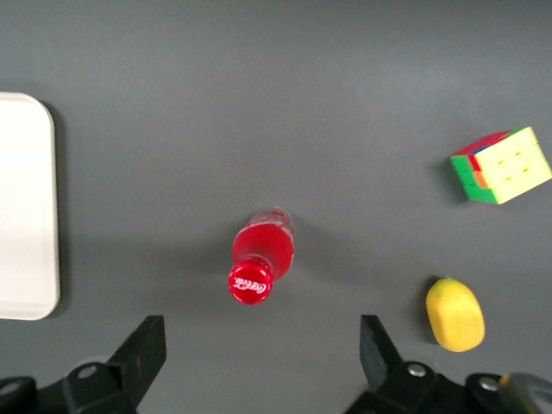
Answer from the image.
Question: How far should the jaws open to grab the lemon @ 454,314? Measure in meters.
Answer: Approximately 0.053 meters.

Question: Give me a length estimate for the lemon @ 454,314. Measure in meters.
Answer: 0.078 meters or so.

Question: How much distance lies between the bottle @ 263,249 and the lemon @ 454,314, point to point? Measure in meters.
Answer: Roughly 0.233 meters.

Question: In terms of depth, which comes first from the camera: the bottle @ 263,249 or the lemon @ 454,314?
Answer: The bottle is closer.

